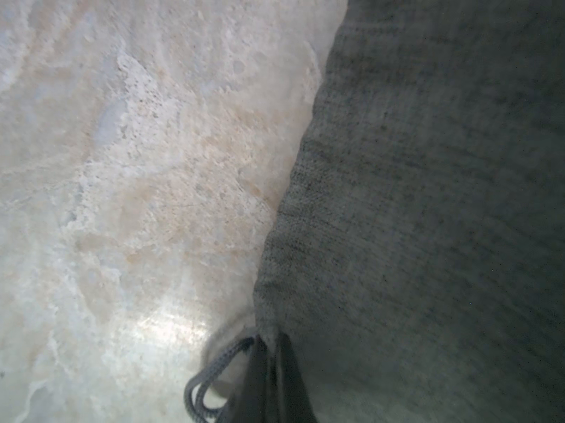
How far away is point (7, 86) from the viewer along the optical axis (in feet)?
0.340

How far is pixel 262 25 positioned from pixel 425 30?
0.064m

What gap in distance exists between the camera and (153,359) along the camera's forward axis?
10.9 cm

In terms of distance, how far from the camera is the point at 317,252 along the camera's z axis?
0.318ft

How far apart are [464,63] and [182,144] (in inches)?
4.44

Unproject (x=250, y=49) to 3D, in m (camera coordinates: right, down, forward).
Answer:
(-0.014, -0.066, 0.104)

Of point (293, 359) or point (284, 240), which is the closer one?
point (293, 359)

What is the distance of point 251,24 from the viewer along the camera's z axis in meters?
0.104

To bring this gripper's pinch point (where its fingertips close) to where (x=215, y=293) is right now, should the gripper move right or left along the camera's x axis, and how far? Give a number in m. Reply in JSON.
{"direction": "left", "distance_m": 0.029}

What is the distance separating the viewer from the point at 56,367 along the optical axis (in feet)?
0.356

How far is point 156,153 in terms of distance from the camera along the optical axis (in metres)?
0.105

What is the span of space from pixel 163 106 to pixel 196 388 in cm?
12.0

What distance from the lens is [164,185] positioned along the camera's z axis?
10.6 centimetres

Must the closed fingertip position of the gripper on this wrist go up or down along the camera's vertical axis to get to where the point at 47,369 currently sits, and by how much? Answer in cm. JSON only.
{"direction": "down", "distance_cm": 1.9}

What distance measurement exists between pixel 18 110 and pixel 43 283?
2.94 inches

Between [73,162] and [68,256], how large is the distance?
0.040 metres

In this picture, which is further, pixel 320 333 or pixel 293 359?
pixel 320 333

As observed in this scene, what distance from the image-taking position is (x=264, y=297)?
0.098 meters

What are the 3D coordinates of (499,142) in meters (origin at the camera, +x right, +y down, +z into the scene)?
(0.075, -0.022, 0.084)

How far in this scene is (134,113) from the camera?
10.5cm

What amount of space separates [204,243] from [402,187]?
0.280ft

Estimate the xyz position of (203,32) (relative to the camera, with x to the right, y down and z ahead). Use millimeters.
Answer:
(-35, -74, 104)

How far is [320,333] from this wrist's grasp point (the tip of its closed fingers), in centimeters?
1.8

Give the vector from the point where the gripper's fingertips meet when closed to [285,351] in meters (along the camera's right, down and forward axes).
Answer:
(0.003, -0.007, -0.016)

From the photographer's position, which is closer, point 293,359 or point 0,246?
point 293,359
